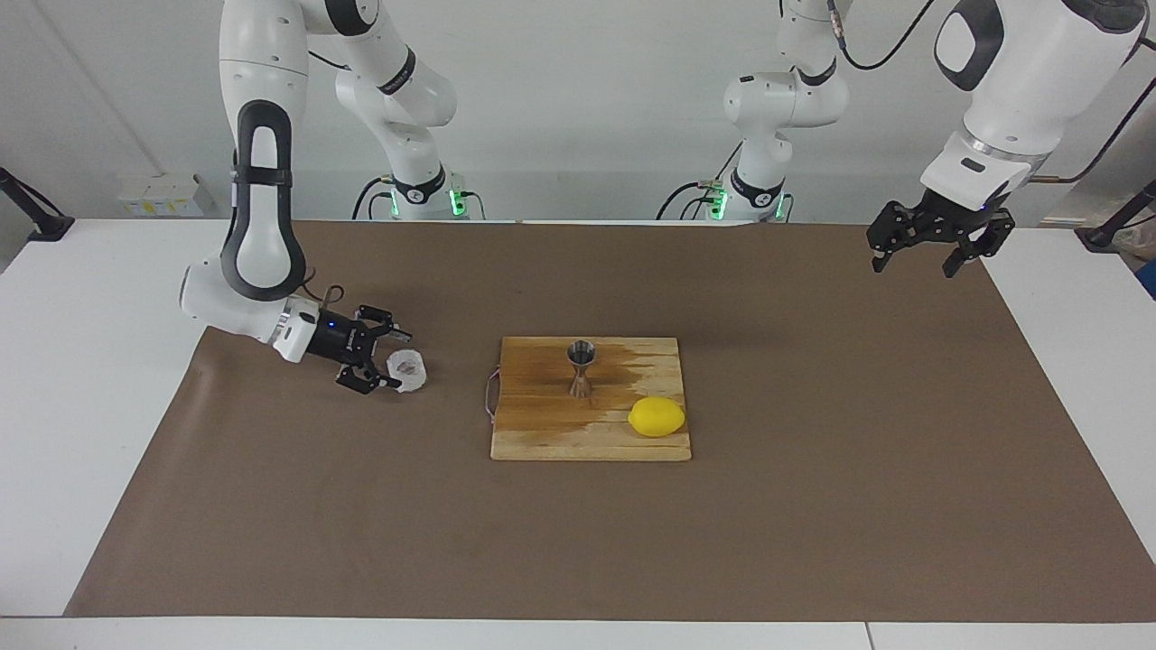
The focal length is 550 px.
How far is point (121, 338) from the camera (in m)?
1.04
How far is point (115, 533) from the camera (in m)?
0.84
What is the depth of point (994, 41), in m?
0.53
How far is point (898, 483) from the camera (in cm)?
90.1
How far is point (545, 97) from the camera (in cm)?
168.6
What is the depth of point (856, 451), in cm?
92.9
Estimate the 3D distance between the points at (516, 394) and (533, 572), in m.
0.29
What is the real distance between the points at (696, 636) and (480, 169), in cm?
157.1
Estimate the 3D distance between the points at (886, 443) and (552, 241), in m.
0.75
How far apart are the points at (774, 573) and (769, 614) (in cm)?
5.6
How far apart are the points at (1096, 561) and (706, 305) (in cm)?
71.5
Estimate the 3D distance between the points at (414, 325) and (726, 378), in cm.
59.9
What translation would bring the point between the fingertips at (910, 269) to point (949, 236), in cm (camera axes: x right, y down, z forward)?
0.6, -3.2, -6.8
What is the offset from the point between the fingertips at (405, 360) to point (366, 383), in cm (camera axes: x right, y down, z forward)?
-3.9, 3.2, -7.8
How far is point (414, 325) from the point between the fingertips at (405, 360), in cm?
11.4
